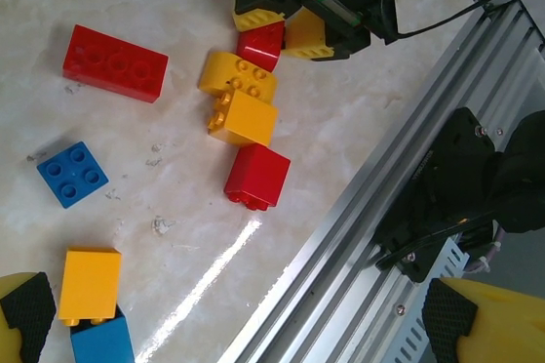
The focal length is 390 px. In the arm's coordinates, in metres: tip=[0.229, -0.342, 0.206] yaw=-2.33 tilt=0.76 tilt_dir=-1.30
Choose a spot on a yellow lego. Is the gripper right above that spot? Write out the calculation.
Yellow lego: at (91, 284)
Spot straight below the gripper: (119, 249)
Error right in the image ≈ -0.017 m
Error up in the image ≈ -0.020 m
Image right, in the arm's axes = (cos(yaw), sin(yaw)) = (cos(-2.33), sin(-2.33)) = (-0.688, -0.725)
Image up, in the arm's axes = (-sin(yaw), cos(yaw)) = (0.725, -0.688)
Move = error right × image right + error up × image up = -0.017 × (-0.688, -0.725) + (-0.020) × (0.725, -0.688) = (-0.003, 0.026) m
New position = tip + move = (0.229, -0.342) + (-0.003, 0.026) = (0.226, -0.316) m
Distance to move = √((-0.003)² + 0.026²) = 0.026 m
Lined up (within 0.02 m)? 0.026 ≥ 0.02, so no
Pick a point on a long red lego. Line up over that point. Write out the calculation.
Long red lego: at (115, 63)
Spot straight below the gripper: (119, 249)
Error right in the image ≈ -0.011 m
Error up in the image ≈ 0.121 m
Image right, in the arm's axes = (cos(yaw), sin(yaw)) = (cos(-2.33), sin(-2.33)) = (-0.688, -0.725)
Image up, in the arm's axes = (-sin(yaw), cos(yaw)) = (0.725, -0.688)
Move = error right × image right + error up × image up = -0.011 × (-0.688, -0.725) + 0.121 × (0.725, -0.688) = (0.095, -0.075) m
New position = tip + move = (0.229, -0.342) + (0.095, -0.075) = (0.324, -0.417) m
Distance to move = √(0.095² + (-0.075)²) = 0.121 m
Lined up before the move (within 0.02 m)? 0.121 ≥ 0.02, so no
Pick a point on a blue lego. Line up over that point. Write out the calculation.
Blue lego: at (73, 175)
Spot straight below the gripper: (119, 249)
Error right in the image ≈ -0.031 m
Error up in the image ≈ 0.045 m
Image right, in the arm's axes = (cos(yaw), sin(yaw)) = (cos(-2.33), sin(-2.33)) = (-0.688, -0.725)
Image up, in the arm's axes = (-sin(yaw), cos(yaw)) = (0.725, -0.688)
Move = error right × image right + error up × image up = -0.031 × (-0.688, -0.725) + 0.045 × (0.725, -0.688) = (0.054, -0.008) m
New position = tip + move = (0.229, -0.342) + (0.054, -0.008) = (0.283, -0.350) m
Distance to move = √(0.054² + (-0.008)²) = 0.055 m
Lined up before the move (within 0.02 m)? 0.055 ≥ 0.02, so no
